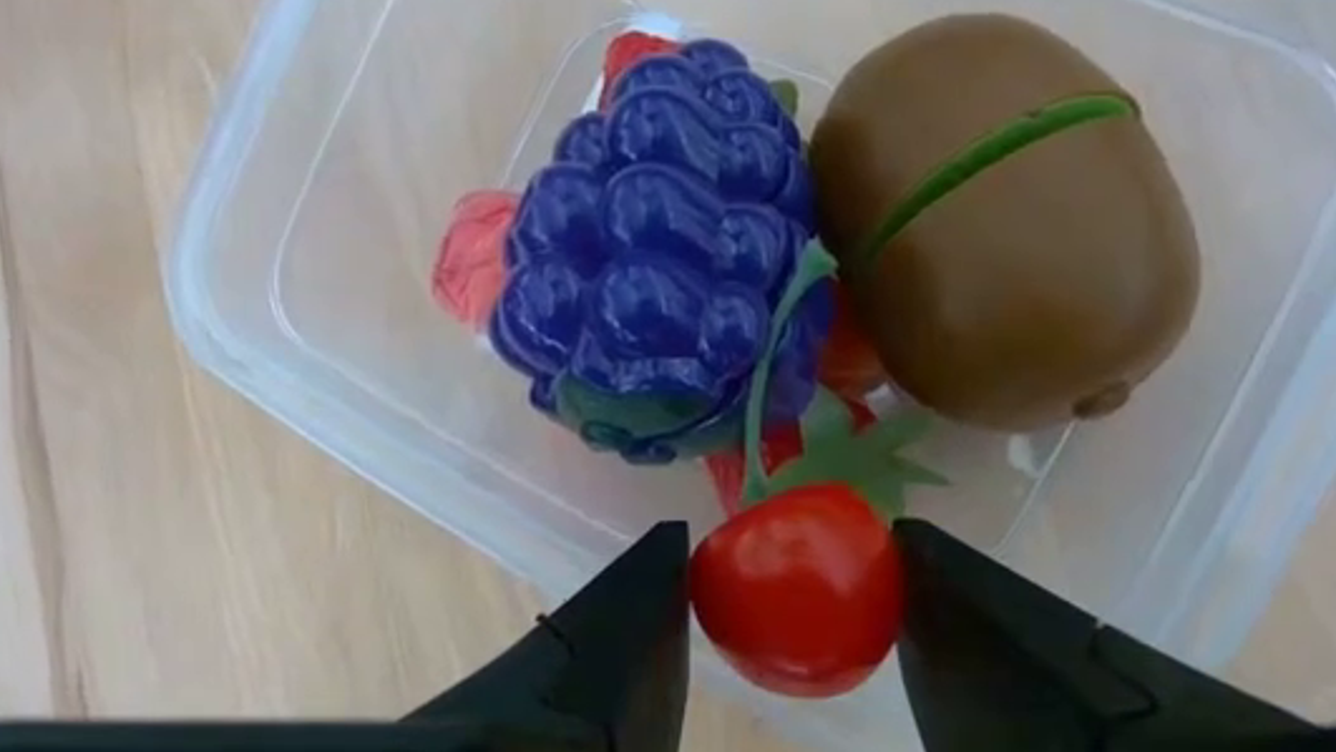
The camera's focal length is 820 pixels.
How wide must the gripper open to fit around the small round red toy fruit @ column 793, row 569? 2.4 centimetres
Tell me how far into the scene the green stem @ column 1078, row 109 sits, measured from the camera. 11.0 centimetres
the depth at the small round red toy fruit @ column 793, row 569? 9.1 centimetres
